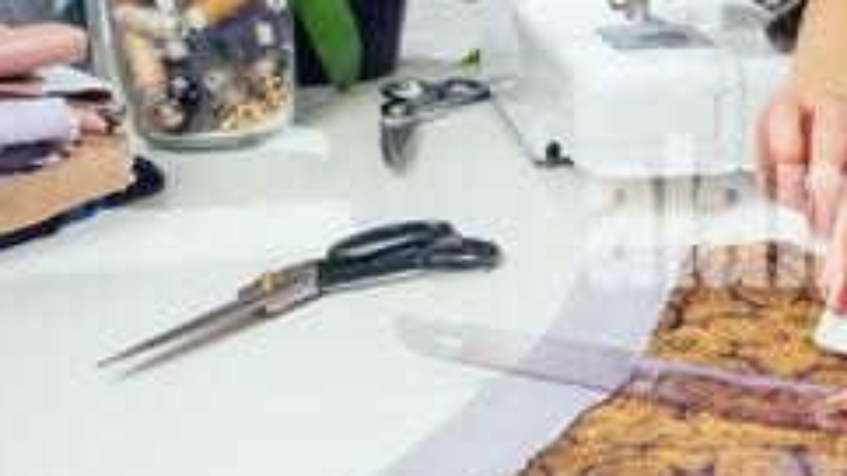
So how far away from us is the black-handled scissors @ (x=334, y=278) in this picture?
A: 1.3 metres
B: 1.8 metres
A
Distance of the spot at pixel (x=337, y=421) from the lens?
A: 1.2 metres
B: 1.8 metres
A
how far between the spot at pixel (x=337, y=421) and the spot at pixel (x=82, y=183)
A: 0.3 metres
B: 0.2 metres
A
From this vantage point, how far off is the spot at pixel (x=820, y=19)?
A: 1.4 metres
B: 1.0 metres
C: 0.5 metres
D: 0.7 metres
A
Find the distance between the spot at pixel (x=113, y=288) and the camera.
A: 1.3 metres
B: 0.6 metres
A
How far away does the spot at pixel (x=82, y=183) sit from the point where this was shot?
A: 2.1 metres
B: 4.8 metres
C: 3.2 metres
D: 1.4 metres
D
